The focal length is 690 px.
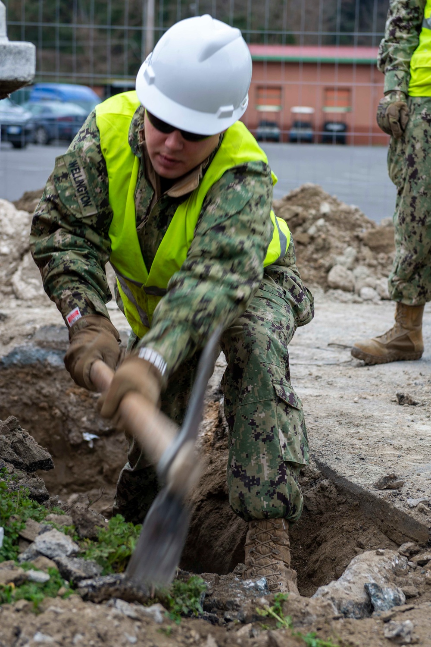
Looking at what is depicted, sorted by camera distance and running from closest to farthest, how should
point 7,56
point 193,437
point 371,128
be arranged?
point 193,437
point 7,56
point 371,128

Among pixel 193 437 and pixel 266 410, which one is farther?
pixel 266 410

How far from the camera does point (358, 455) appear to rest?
2.93m

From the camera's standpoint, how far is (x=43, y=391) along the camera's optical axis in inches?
168

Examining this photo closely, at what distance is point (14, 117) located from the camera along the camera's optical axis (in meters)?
9.29

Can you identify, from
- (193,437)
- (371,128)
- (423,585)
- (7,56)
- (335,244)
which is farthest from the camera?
(371,128)

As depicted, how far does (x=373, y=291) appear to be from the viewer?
6.07m

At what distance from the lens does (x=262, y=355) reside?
2.31 meters

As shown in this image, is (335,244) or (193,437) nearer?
(193,437)

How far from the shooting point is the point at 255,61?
7777mm

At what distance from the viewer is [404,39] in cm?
394

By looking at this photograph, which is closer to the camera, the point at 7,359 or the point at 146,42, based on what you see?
the point at 7,359

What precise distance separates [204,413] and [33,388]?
50.6 inches

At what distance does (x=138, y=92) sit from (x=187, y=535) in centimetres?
190

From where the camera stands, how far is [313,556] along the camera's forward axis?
2.65m

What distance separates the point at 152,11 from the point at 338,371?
6.80 meters

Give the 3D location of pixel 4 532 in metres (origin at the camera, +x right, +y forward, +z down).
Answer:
(-0.59, 1.93, 0.58)

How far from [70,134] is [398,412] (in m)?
7.35

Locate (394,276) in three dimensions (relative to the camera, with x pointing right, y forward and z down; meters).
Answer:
(1.05, 4.07, -0.28)

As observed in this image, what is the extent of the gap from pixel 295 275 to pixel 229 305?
91 cm

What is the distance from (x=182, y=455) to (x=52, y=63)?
11576mm

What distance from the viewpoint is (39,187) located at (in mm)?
7871

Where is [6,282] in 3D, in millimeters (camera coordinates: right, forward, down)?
(-1768, 5836, -344)
